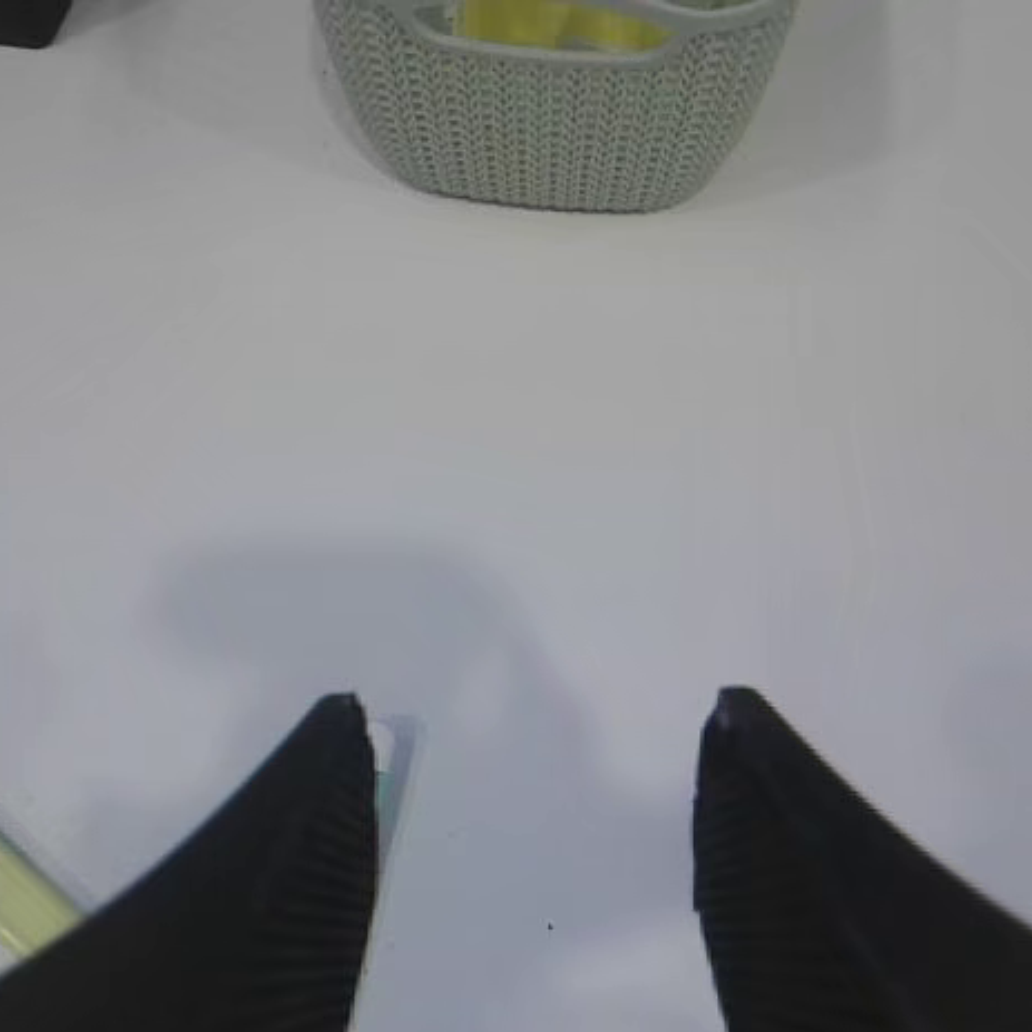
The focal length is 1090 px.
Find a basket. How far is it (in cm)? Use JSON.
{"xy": [533, 128], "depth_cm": 33.8}
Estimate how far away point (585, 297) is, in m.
0.36
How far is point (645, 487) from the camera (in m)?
0.33
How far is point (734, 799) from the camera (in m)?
0.10
